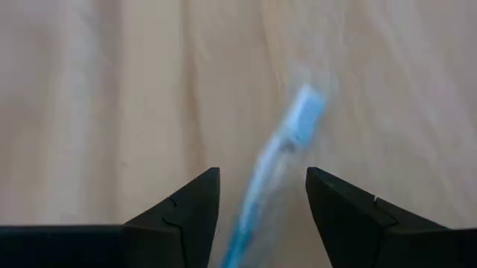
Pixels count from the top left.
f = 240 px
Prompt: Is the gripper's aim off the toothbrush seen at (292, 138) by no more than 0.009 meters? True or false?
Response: false

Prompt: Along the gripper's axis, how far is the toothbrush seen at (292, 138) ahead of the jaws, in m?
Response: 0.028 meters or so.

